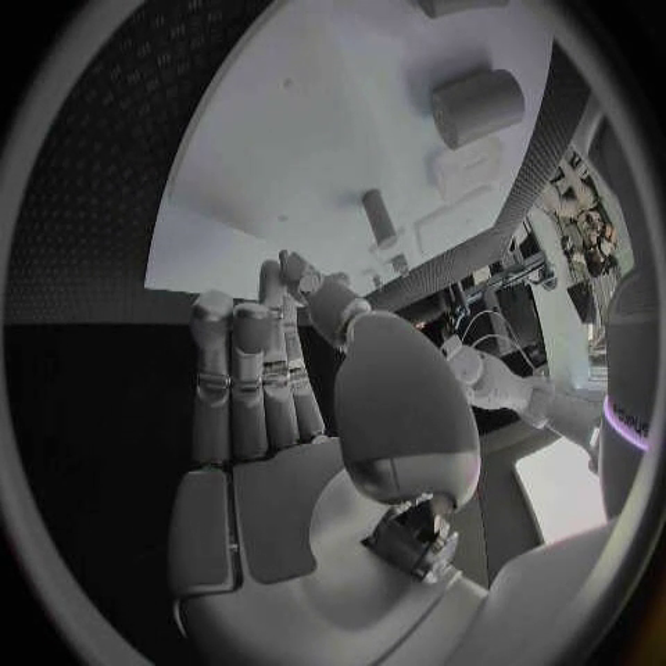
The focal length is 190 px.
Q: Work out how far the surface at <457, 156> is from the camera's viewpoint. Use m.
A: 0.114 metres.
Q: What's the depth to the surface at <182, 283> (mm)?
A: 153 millimetres.
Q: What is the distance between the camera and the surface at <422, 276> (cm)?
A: 43.3 centimetres.
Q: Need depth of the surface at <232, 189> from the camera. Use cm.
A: 9.8 centimetres.
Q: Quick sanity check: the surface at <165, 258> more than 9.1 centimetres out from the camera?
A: Yes.
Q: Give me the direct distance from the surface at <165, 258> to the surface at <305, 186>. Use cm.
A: 12.5 centimetres.
